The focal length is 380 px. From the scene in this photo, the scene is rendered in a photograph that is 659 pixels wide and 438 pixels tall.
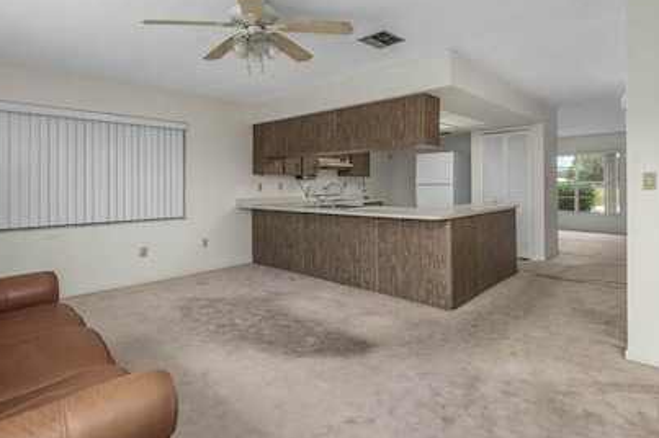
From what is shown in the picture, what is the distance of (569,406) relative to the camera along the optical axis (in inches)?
78.6

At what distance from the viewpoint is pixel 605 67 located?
11.3 feet

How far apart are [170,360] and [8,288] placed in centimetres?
102

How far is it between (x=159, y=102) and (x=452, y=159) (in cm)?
449

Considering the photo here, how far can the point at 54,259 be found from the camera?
4.33 meters

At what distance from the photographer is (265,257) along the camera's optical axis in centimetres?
572

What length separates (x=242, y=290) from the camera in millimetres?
4477

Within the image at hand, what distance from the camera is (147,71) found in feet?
13.1

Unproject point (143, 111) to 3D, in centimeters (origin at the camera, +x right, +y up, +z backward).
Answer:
(-220, 133, -469)

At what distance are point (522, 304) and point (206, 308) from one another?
9.84 ft

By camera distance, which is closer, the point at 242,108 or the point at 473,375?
the point at 473,375

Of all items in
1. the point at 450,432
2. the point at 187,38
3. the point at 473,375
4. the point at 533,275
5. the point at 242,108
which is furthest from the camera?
the point at 242,108

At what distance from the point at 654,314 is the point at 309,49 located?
3.17m

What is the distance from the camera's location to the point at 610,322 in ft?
9.95

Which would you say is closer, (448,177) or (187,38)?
(187,38)

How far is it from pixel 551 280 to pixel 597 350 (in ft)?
6.54

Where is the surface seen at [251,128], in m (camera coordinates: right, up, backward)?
(-1.14, 1.42, -5.75)

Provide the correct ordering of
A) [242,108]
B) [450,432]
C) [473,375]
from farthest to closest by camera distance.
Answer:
1. [242,108]
2. [473,375]
3. [450,432]

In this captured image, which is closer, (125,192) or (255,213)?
(125,192)

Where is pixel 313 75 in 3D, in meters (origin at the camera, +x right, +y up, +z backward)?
(-0.16, 1.59, -4.03)

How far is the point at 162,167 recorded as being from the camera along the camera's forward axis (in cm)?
499

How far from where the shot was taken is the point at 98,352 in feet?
6.21

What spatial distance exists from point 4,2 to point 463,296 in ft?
13.7
